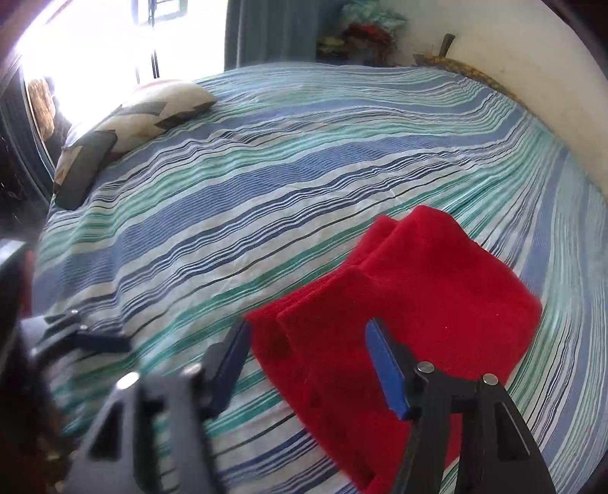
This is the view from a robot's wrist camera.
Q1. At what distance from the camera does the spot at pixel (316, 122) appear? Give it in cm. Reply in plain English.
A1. From where the picture was taken, the spot at pixel (316, 122) is about 37.4 cm away.

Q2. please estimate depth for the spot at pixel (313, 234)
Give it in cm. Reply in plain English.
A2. The depth of the spot at pixel (313, 234) is 22.2 cm.

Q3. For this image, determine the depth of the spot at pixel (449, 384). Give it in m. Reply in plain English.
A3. The estimated depth of the spot at pixel (449, 384) from the camera is 0.061 m.

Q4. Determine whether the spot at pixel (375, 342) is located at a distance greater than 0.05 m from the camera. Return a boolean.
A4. True

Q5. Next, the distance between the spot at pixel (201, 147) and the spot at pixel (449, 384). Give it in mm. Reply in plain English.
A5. The direct distance between the spot at pixel (201, 147) and the spot at pixel (449, 384) works out to 387 mm.

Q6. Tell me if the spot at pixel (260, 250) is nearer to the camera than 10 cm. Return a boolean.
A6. False

